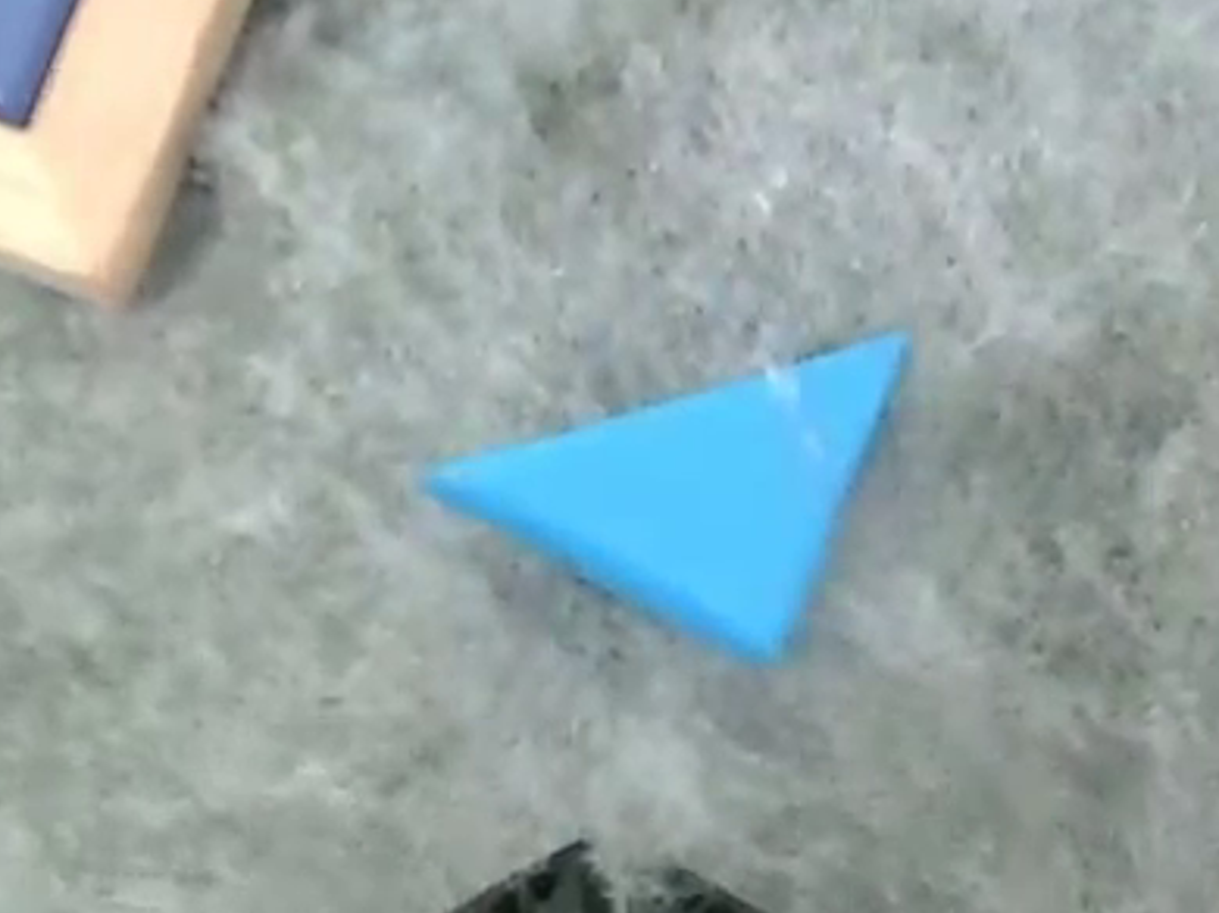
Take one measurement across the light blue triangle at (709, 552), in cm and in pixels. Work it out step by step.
Physical span ≈ 2.3 cm
Opposite edges: (665, 400), (738, 652)
Apparent span = √((738 - 665)² + (652 - 400)²) = 262 px
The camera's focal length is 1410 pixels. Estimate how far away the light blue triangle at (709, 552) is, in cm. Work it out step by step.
Distance from the camera = focal length · physical span / apparent span = 1410 · 2.3 / 262 = 12.4 cm
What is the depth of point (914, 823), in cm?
14.0
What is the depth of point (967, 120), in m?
0.142
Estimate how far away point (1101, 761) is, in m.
0.145
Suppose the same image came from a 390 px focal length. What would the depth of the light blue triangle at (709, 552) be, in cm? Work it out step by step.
Distance from the camera = focal length · physical span / apparent span = 390 · 2.3 / 262 = 3.4 cm
